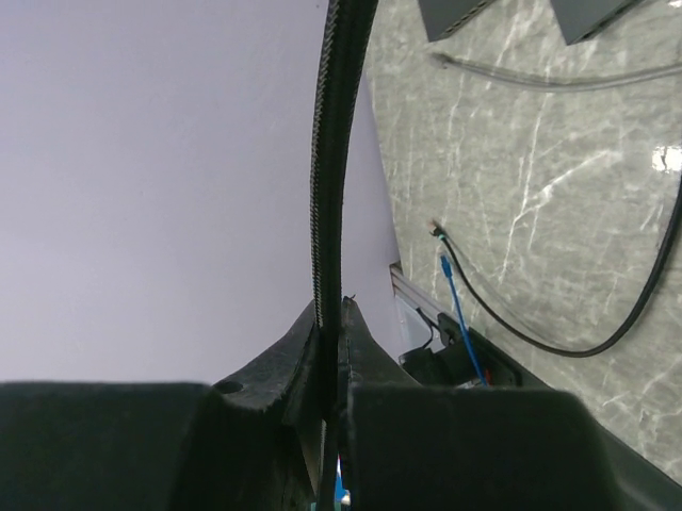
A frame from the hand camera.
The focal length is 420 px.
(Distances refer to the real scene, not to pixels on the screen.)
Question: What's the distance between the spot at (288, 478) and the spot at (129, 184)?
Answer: 72.1 cm

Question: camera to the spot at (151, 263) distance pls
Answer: 73.4 cm

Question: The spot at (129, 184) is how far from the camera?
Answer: 68.1 cm

